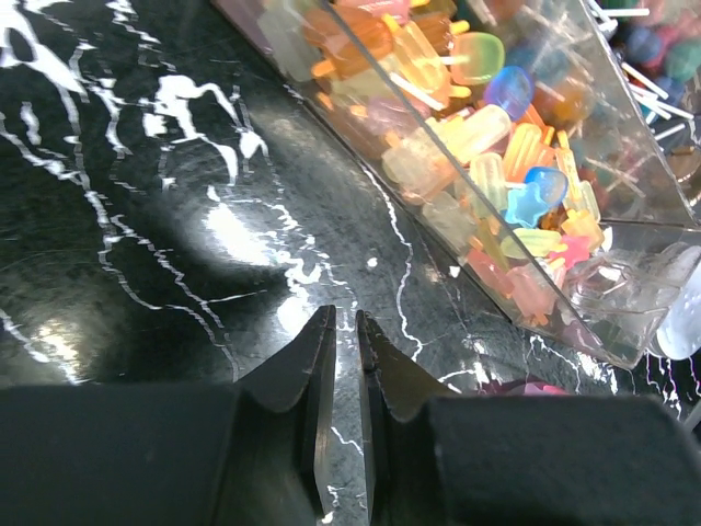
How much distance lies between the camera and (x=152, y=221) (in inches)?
6.05

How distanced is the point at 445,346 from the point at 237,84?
0.157m

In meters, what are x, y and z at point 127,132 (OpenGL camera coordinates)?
(-0.077, 0.047, -0.146)

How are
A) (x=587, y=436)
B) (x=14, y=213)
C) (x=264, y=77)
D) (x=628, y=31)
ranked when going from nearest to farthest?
(x=587, y=436), (x=14, y=213), (x=264, y=77), (x=628, y=31)

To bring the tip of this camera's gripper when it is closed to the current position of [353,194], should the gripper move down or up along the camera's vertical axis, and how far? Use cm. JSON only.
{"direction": "up", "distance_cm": 5.1}

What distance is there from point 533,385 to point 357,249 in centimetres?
14.6

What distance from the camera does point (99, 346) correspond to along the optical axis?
151 millimetres

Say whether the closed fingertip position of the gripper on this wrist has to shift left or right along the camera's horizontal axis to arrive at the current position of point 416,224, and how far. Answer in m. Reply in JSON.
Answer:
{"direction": "right", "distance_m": 0.033}

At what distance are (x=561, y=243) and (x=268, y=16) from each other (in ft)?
0.557

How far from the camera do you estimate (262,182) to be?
0.170 meters

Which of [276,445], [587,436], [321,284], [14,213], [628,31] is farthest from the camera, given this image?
[628,31]

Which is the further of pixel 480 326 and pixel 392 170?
pixel 480 326

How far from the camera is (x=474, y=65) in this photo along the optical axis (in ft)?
0.597

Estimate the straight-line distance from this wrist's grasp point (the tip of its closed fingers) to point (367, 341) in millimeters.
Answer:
38

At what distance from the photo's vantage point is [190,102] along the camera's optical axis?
0.504 ft

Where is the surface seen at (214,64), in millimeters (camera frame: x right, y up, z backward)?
(-51, 74, -156)

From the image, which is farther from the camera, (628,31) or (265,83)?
(628,31)

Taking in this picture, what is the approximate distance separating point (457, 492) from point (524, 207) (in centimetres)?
18.2

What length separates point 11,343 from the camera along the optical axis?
140 millimetres

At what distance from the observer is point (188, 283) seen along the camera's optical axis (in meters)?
0.162

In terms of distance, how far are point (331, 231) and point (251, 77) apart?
0.225 feet

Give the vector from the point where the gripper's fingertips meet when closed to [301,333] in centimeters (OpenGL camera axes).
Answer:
(-1.2, 0.1, 3.4)

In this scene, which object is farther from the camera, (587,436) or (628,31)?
(628,31)

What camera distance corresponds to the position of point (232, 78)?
0.522 ft

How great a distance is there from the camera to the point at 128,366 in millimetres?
157

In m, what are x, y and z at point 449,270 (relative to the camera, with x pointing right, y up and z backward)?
(0.050, -0.002, -0.218)
